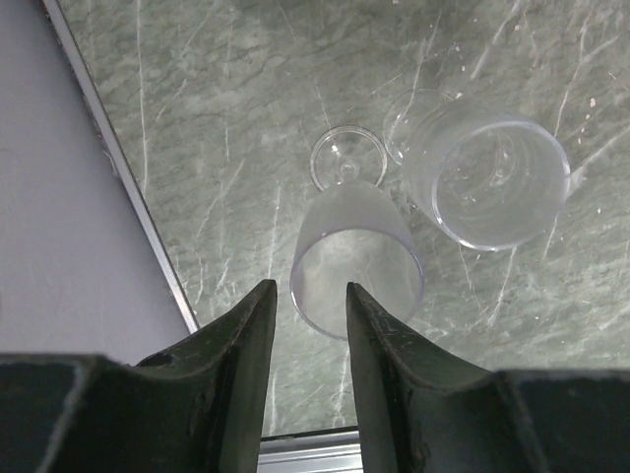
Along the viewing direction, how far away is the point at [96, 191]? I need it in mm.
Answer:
362
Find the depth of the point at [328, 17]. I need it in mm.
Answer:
299
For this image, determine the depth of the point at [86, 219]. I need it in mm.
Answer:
341
